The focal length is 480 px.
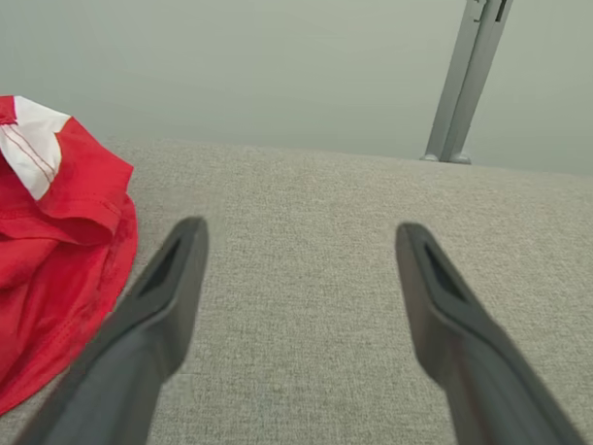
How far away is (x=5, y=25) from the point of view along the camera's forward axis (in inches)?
22.08

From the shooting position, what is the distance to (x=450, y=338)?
83 mm

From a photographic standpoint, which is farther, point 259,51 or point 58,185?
point 259,51

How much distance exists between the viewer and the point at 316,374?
237 mm

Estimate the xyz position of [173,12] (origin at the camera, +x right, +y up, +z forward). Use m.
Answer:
(-0.155, 0.265, 0.586)

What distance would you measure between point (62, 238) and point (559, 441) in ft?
0.79

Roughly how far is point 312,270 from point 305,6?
1.446 feet

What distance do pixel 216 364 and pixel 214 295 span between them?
0.05 meters

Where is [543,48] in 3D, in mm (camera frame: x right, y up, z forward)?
(361, 255, 688)

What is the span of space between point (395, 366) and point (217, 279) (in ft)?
0.36

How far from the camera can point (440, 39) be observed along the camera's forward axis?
66.4 cm

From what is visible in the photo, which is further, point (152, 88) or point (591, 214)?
point (152, 88)

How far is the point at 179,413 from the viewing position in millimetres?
212

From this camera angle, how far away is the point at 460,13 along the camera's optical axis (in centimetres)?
64.6

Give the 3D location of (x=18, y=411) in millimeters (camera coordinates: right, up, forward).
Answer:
(-120, -82, 202)

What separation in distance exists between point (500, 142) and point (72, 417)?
0.81m

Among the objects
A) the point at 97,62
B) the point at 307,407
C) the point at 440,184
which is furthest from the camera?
the point at 97,62

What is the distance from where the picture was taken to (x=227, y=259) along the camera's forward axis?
296 mm

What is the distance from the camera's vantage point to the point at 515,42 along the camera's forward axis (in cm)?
67.9

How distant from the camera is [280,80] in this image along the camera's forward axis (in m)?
0.66

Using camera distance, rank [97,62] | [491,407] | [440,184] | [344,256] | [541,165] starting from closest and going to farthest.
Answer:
[491,407], [344,256], [440,184], [97,62], [541,165]

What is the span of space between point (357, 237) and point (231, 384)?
0.476ft

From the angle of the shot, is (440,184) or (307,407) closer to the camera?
(307,407)
